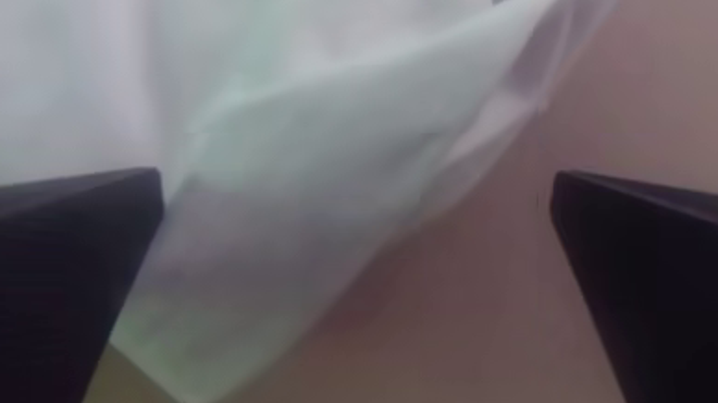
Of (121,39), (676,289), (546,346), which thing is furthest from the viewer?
(546,346)

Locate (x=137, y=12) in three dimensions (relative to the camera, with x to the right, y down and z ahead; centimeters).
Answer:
(-4.4, -3.6, 11.8)

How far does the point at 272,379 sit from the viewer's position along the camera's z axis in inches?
7.27

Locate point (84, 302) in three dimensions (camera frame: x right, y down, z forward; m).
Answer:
(-0.038, 0.016, 0.084)

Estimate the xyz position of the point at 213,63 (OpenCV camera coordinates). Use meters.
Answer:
(-0.027, -0.025, 0.113)

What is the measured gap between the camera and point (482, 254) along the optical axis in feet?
0.63

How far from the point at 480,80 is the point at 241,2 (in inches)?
1.90

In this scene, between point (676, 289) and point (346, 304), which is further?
point (346, 304)

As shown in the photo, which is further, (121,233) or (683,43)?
(683,43)

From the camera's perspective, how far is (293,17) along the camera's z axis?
0.11 metres

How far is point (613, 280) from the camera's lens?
3.63 inches

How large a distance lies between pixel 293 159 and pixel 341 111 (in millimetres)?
11

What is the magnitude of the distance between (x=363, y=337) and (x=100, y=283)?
0.11 m

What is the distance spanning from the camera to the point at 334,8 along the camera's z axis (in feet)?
0.36

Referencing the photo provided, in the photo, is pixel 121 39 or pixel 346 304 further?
pixel 346 304

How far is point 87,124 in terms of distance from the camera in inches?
4.34

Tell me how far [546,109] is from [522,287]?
0.06 metres

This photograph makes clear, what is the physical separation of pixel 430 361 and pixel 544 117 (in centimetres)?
8.4

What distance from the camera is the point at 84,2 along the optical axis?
0.383ft

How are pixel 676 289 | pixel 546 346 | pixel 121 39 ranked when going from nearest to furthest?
pixel 676 289 < pixel 121 39 < pixel 546 346

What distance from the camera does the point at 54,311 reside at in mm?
76

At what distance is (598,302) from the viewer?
0.10 metres
